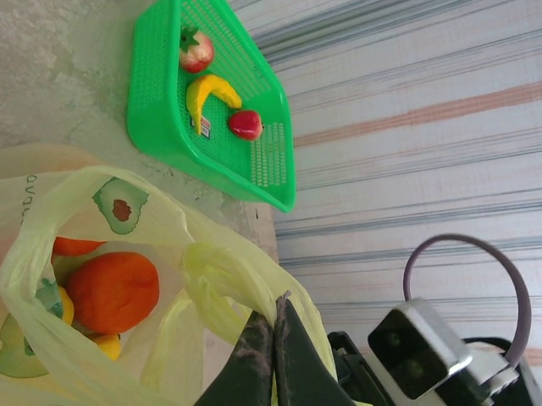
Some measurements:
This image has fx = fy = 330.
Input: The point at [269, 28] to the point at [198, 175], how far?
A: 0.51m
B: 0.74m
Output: A
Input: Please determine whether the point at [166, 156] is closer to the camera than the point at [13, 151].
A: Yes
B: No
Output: B
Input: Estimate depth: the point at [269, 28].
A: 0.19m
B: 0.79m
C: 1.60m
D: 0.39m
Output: B
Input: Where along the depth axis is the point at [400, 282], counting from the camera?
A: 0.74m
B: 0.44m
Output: A
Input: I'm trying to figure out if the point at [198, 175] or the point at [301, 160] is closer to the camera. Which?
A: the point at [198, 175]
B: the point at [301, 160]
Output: A
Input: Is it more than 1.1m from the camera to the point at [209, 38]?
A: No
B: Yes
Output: A
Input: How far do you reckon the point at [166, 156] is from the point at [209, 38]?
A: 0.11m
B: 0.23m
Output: B
